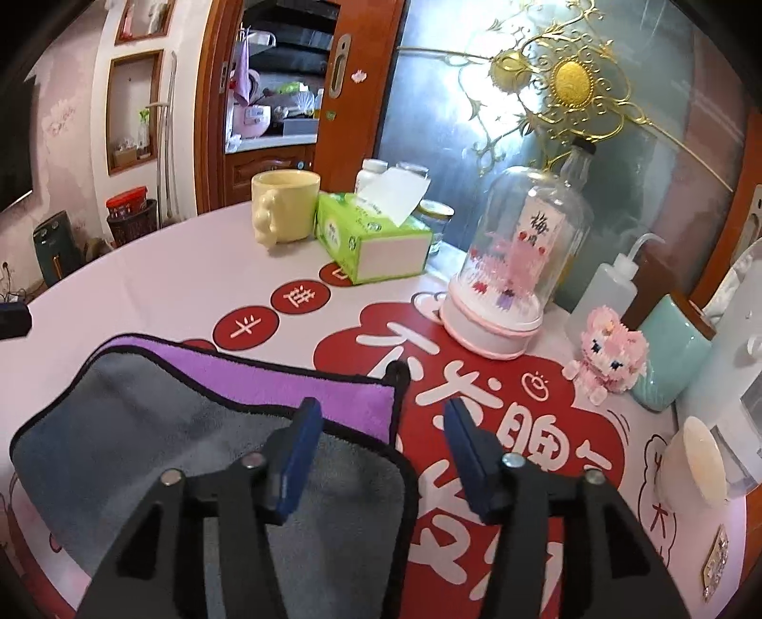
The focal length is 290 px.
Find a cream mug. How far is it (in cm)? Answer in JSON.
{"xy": [284, 196], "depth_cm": 31.0}
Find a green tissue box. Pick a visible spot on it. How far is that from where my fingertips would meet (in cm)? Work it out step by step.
Where the fingertips would meet: pixel (384, 407), depth ~ 12.9 cm
Green tissue box: pixel (371, 250), depth ~ 29.6 cm
Forward = object depth - fingertip depth = 29.6 - 12.9 = 16.7 cm
Right of the fingertips ~ -1.2 cm
Down from the fingertips ~ -11.7 cm
Total distance = sqrt(forward**2 + right**2 + down**2) = sqrt(16.7**2 + (-1.2)**2 + (-11.7)**2) = 20.4 cm
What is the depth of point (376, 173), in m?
0.41
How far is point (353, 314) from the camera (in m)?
0.28
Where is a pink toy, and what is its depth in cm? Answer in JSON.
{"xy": [615, 351], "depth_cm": 22.1}
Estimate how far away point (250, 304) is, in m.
0.27
